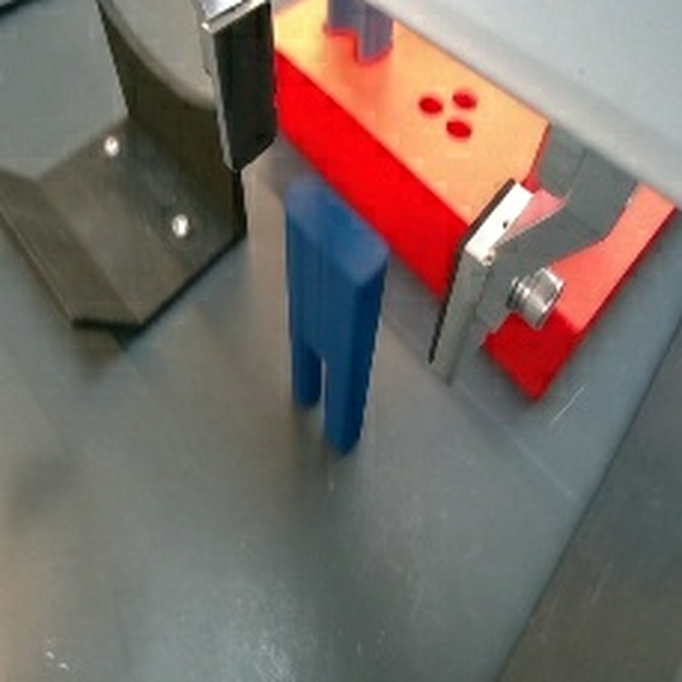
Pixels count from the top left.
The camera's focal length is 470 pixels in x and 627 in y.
Question: does moving the blue block at (338,266) to the dark bracket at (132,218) mean bringing it closer to the camera or farther from the camera?
Answer: Farther.

Question: Would a person carrying the blue block at (338,266) over to the dark bracket have to move it toward the right or the left side of the photo?
Answer: Left.

